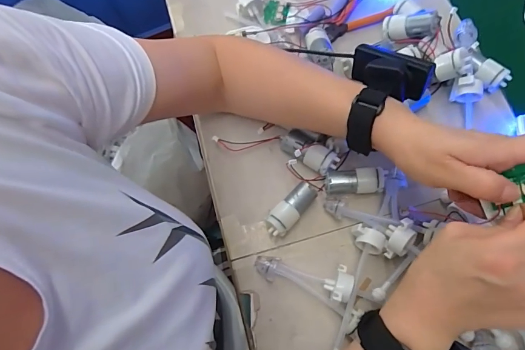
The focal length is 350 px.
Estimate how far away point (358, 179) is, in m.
0.358
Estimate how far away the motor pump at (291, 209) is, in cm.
35.9
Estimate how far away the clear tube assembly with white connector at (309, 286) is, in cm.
33.9
